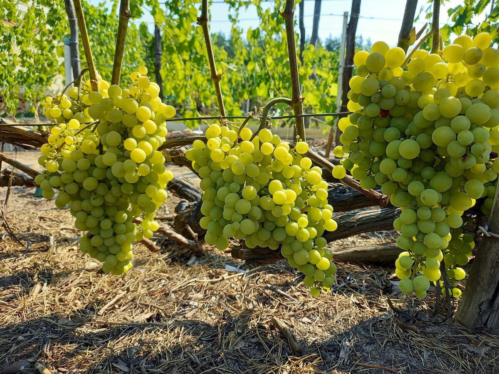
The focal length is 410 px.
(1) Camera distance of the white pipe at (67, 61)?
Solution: 182.5 cm.
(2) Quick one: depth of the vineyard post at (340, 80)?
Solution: 245.3 cm.
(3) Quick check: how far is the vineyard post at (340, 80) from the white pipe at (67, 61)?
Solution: 149.1 cm.
